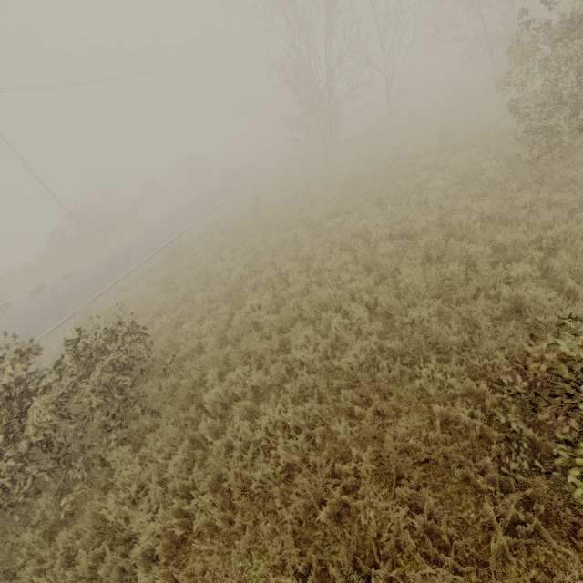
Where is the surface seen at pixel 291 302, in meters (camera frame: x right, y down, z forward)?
(0.01, 0.30, 7.59)

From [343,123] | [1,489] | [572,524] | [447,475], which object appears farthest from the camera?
[343,123]

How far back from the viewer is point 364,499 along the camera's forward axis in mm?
3916

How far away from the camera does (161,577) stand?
3.88 meters

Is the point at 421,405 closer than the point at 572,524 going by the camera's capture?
No

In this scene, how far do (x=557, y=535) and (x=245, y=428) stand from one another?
4139mm

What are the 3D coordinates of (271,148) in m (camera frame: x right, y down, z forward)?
(-2.19, -15.21, 31.11)

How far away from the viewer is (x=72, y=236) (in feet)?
80.7

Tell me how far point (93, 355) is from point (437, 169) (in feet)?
41.1

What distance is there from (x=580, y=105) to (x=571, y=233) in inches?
134

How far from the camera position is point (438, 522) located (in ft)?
10.4

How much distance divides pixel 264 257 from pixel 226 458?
6485 mm

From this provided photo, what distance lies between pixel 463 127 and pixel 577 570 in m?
15.7

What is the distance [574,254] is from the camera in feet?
18.0

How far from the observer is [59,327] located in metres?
13.0

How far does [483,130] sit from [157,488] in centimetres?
1565

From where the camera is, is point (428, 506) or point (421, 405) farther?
point (421, 405)

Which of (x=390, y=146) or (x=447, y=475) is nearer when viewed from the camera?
(x=447, y=475)

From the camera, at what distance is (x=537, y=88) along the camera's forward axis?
43.0 ft

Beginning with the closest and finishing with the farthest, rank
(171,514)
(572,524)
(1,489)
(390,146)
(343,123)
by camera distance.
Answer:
(572,524) → (171,514) → (1,489) → (390,146) → (343,123)

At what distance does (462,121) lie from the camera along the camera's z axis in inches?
557

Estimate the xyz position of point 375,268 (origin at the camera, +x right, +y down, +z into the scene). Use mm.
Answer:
(2105, -580, 7281)

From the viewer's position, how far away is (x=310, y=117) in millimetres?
18438
